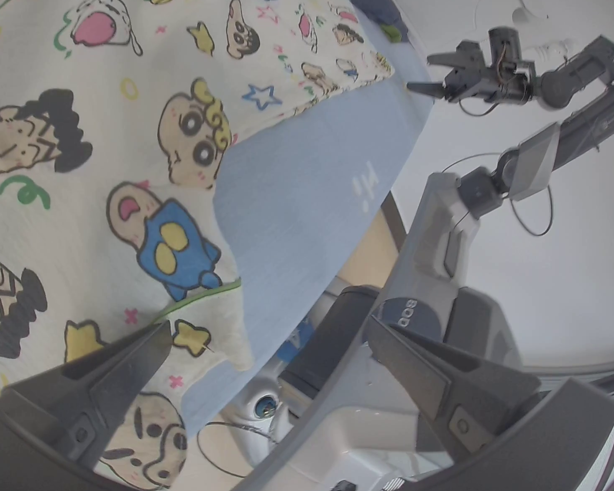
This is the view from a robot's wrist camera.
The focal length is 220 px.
**Question:** Determine whether the spot at x=121, y=88 is located at a distance greater than 3 cm from the camera.
**Answer:** yes

**Question:** camera to the spot at x=267, y=399 distance pls
Report lengths in centimeters. Answer in a sentence.
**Answer:** The picture puts the spot at x=267, y=399 at a depth of 34.5 cm.

**Question:** Camera distance of the spot at x=219, y=177? Report lengths in centimeters. Answer in a sentence.
**Answer:** The estimated depth of the spot at x=219, y=177 from the camera is 10.3 cm.

**Question:** Please determine how far apart the spot at x=254, y=255 and the spot at x=311, y=353 are. Report lengths in centimeters. Answer in a sentence.
**Answer:** The actual distance between the spot at x=254, y=255 and the spot at x=311, y=353 is close to 21.5 cm.

